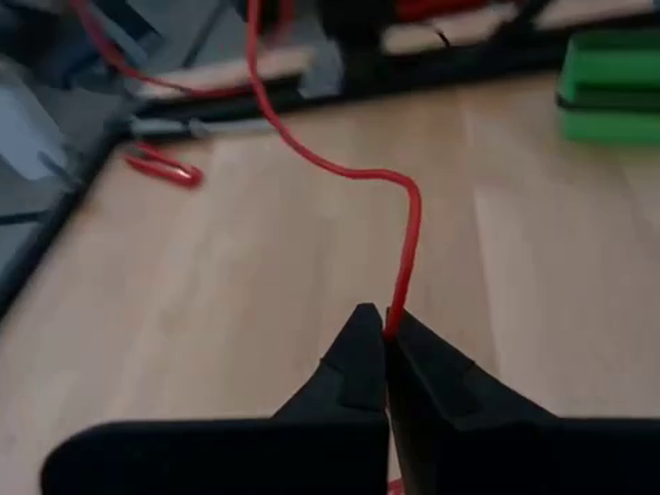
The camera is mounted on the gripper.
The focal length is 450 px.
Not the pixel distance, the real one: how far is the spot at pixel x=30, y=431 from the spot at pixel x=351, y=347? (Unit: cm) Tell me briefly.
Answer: Approximately 39.7 cm.
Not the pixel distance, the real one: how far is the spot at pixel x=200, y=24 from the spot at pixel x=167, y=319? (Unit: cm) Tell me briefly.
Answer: Approximately 329.7 cm.
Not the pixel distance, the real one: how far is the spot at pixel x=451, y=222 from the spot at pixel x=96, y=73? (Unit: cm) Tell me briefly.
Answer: Approximately 193.7 cm.
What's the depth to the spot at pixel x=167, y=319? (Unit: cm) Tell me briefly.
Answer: Around 40.4 cm.
